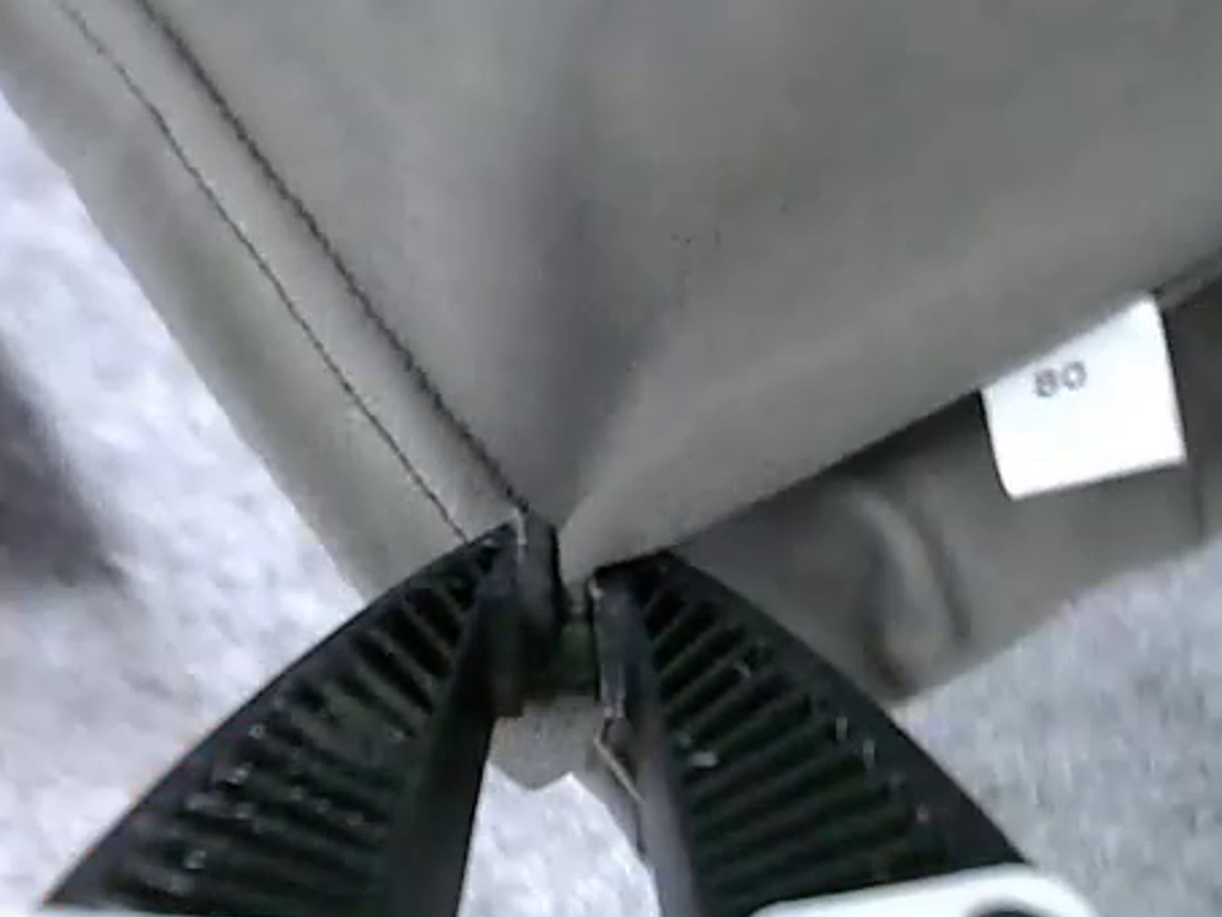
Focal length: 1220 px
How much is the width of the white label in m?
Approximately 0.021 m.
